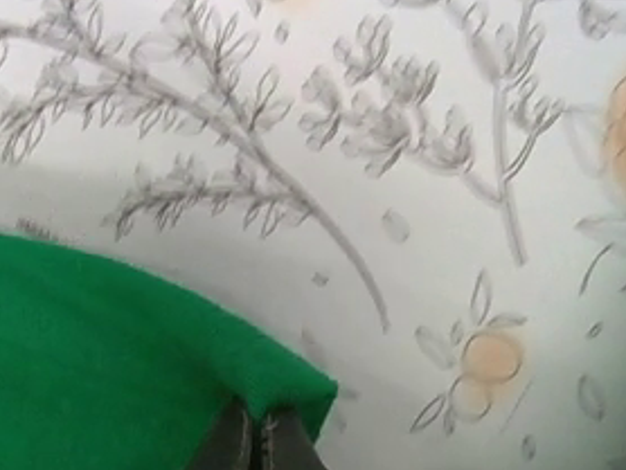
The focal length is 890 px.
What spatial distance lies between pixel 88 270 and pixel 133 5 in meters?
0.06

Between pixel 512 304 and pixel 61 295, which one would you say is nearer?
pixel 61 295

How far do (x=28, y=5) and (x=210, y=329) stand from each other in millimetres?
79

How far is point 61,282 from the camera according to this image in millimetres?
169

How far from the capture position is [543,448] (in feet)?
0.64

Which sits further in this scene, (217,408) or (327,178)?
(327,178)

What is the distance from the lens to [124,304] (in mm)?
169

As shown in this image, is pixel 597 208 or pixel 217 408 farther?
pixel 597 208

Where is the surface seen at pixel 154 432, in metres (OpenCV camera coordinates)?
(-0.032, 0.039, 0.172)

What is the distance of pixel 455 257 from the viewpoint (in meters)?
0.19

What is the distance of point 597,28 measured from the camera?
19.8 centimetres

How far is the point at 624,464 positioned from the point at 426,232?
6.8 cm

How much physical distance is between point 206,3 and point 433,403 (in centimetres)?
9.8

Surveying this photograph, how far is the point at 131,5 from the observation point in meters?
0.19

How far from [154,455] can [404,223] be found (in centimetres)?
7.2

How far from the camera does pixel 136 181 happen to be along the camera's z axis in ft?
0.61

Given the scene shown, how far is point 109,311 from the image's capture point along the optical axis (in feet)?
0.56

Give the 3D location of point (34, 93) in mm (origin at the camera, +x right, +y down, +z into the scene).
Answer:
(-58, -30, 185)

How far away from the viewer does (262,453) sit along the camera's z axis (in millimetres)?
114

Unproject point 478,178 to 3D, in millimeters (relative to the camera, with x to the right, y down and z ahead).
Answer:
(35, -12, 195)

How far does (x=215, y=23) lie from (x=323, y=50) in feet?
0.08
